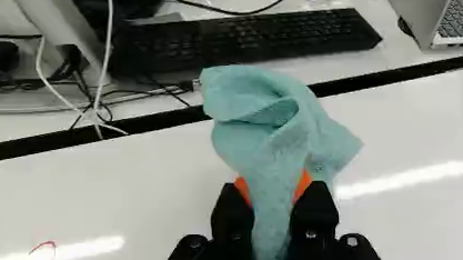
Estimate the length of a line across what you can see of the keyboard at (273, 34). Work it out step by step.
True span ≈ 43.0 cm
Opposite edges: (111, 55), (368, 23)
Span in the image = √((368 - 111)² + (55 - 23)²) = 259 px
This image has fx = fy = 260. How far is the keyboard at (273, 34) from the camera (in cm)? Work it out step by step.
Distance = focal length · true span / span in the image = 260 · 43.0 / 259 = 43.2 cm
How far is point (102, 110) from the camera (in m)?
0.38
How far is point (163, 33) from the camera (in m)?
0.44
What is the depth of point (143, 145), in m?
0.35
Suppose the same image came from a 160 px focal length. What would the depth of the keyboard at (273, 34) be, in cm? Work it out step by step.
Distance = focal length · true span / span in the image = 160 · 43.0 / 259 = 26.6 cm
